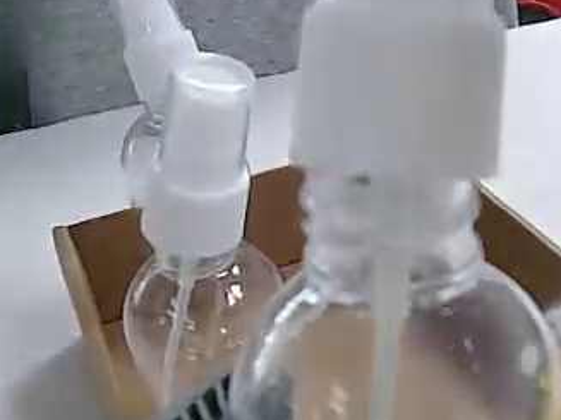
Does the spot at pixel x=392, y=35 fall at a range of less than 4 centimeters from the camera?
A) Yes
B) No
B
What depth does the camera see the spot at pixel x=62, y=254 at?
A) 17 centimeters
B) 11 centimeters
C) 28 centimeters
C
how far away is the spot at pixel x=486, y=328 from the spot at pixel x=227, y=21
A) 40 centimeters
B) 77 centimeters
A
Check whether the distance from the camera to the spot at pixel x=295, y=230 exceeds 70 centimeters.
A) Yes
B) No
B
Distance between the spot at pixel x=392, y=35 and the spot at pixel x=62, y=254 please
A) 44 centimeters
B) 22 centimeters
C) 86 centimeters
B
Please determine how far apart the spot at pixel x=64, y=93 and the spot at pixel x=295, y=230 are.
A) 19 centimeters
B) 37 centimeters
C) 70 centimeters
A
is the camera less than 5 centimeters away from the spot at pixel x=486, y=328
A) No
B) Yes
A
